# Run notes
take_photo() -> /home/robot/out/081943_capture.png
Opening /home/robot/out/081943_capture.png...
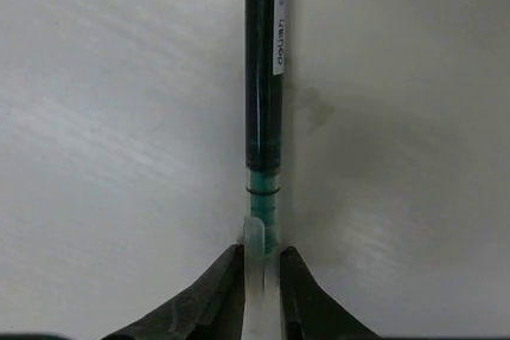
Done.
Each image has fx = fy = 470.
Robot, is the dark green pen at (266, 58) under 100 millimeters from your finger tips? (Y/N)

Y

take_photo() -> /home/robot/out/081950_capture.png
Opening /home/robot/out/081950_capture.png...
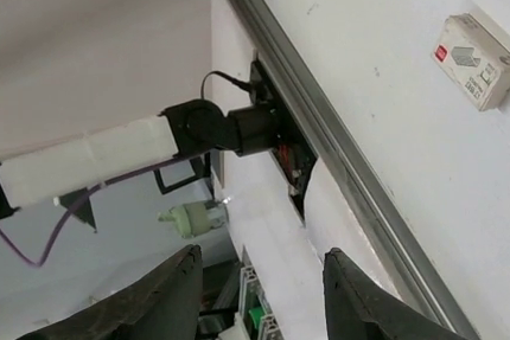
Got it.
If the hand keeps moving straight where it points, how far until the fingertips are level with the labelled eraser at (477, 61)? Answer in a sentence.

The forward distance from the fingertips along the gripper's pointing direction to the labelled eraser at (477, 61) is 151 millimeters.

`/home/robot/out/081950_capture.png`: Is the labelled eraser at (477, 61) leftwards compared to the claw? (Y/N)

N

